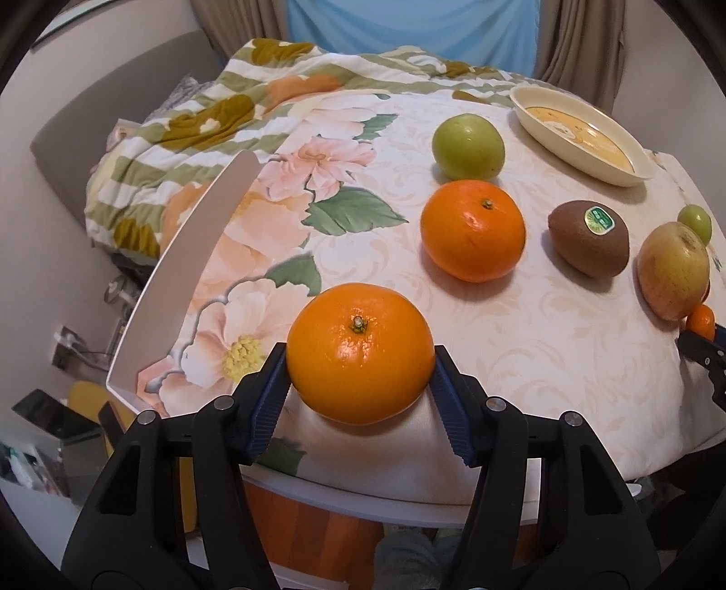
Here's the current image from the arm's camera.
| distance from camera to the point at <540, 266> | 0.152 m |
| the point at <164, 396> range from camera | 0.112 m |
| direct distance the point at <164, 396>–the point at <478, 145> | 0.244 m |
| foreground pick, the point at <478, 145> vs the point at <231, 406> | the point at <231, 406> |
| the point at <200, 324> camera range | 0.152 m |
| nearer item, the point at <212, 425> vs the point at <409, 118> | the point at <212, 425> |
